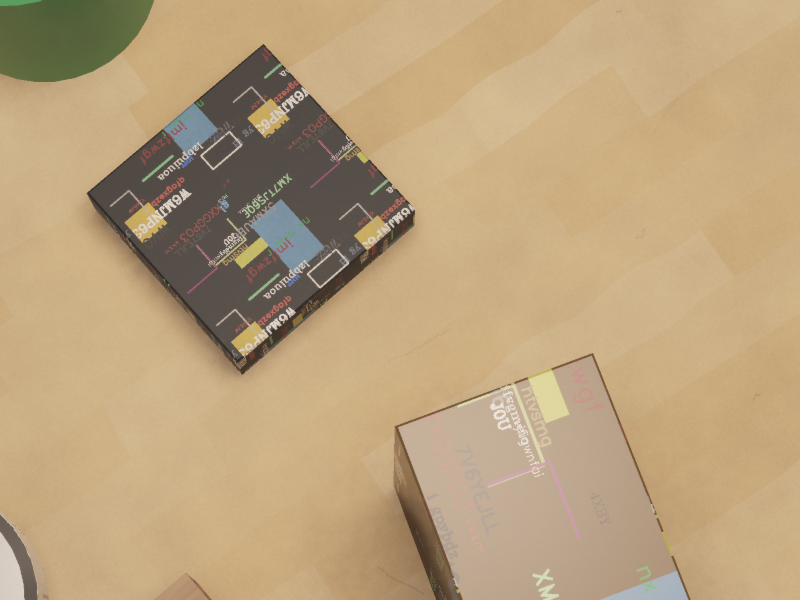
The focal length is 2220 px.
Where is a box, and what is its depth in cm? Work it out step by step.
Pixel: (252, 208)
Edges: (176, 118), (331, 297)
Size in pixels = √((331 - 176)² + (297 - 118)²) = 237 px
Physical size ≈ 8.7 cm
Depth = focal length × physical size / size in pixels = 2220 × 8.7 / 237 = 81.5 cm
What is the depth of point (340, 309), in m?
0.83
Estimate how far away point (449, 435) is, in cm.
66.3
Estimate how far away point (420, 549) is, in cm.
78.9
